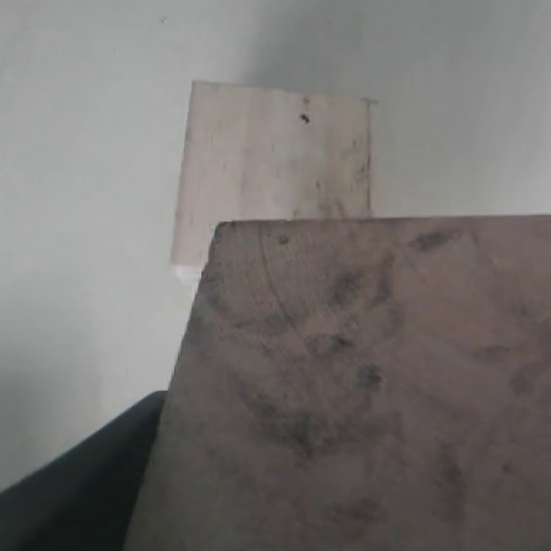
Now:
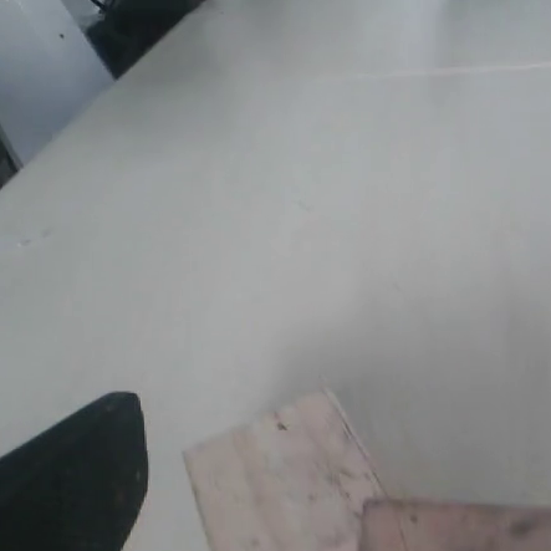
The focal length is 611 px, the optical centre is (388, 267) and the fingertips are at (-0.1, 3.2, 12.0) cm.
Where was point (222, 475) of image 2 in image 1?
[221, 134]
